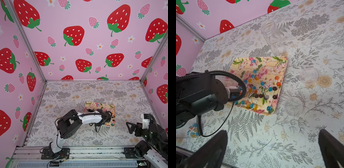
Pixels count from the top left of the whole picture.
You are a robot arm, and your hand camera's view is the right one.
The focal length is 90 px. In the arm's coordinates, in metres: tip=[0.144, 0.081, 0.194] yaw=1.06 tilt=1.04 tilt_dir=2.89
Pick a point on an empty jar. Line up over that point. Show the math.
Empty jar: pixel (270, 36)
Spot straight below the gripper: (300, 139)
Error right in the picture ≈ -0.045 m
Error up in the picture ≈ 0.276 m
Picture right, in the arm's axes = (cos(yaw), sin(yaw)) = (cos(1.06), sin(1.06)) = (0.489, 0.872)
Picture up, in the arm's axes = (-sin(yaw), cos(yaw)) = (-0.872, 0.489)
Move = error right * picture right + error up * picture up = -0.045 * (0.489, 0.872) + 0.276 * (-0.872, 0.489) = (-0.263, 0.096) m
Target = tip + move = (0.144, 0.081) + (-0.263, 0.096) = (-0.119, 0.177) m
Length of the move = sqrt((-0.263)^2 + 0.096^2) = 0.280 m
Lined up to begin with (within 0.02 m)? 0.280 >= 0.02, so no
